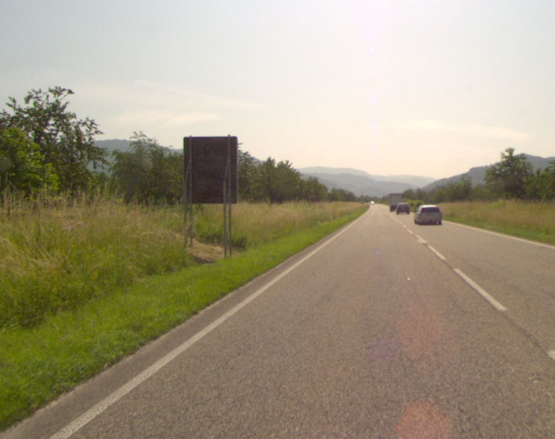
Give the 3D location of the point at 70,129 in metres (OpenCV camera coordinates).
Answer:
(-11.35, -5.24, 30.11)

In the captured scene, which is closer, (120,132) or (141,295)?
(141,295)

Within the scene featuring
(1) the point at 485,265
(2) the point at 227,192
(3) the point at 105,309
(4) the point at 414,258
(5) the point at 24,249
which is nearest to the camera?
(3) the point at 105,309

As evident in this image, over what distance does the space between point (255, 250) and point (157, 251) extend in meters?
5.99

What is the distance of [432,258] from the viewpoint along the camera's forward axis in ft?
42.1

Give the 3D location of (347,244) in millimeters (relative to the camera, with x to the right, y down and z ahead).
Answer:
(3061, 1031, 19303)

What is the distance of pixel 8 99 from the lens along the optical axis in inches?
1131

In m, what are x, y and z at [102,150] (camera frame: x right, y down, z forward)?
(-9.64, -4.03, 30.08)

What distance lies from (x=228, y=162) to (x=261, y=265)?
401 centimetres

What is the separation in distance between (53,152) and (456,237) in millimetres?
21031

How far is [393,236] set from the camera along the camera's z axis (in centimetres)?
2229

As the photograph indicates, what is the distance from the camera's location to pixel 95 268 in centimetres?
958

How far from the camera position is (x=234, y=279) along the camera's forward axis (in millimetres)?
10383

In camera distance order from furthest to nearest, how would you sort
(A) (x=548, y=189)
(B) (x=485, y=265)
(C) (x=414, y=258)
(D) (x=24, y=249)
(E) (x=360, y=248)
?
1. (A) (x=548, y=189)
2. (E) (x=360, y=248)
3. (C) (x=414, y=258)
4. (B) (x=485, y=265)
5. (D) (x=24, y=249)

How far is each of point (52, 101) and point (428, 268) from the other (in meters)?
24.5

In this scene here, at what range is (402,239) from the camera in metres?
19.9

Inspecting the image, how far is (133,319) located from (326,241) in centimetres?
1432

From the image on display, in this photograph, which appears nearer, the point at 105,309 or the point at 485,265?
the point at 105,309

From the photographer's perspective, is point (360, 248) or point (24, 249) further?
point (360, 248)

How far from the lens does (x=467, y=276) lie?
9.59m

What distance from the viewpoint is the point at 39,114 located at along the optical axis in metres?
28.8

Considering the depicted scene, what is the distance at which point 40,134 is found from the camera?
2772cm

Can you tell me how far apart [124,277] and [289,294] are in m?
3.12
